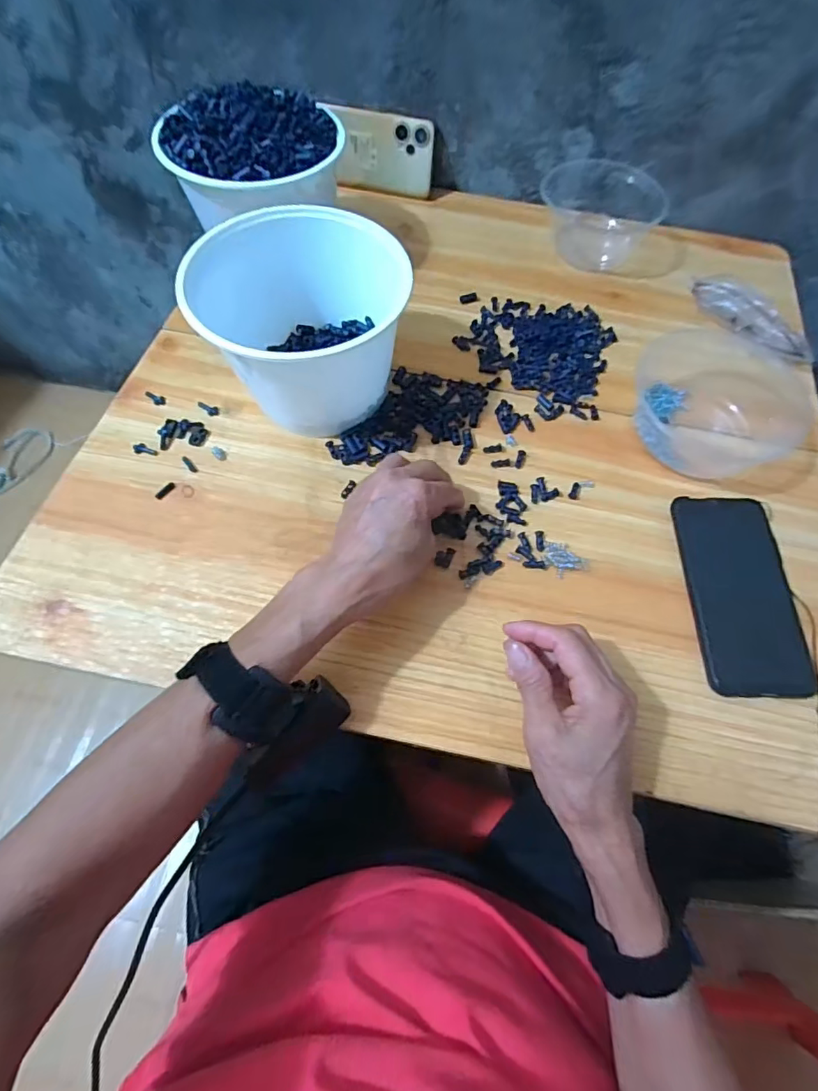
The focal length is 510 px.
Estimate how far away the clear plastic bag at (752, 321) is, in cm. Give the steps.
Edge pixels: (692, 285), (812, 355)
Real span ≈ 14.4 cm
Apparent span = √((812 - 692)² + (355 - 285)²) = 139 px
Distance = focal length × real span / apparent span = 510 × 14.4 / 139 = 52.8 cm
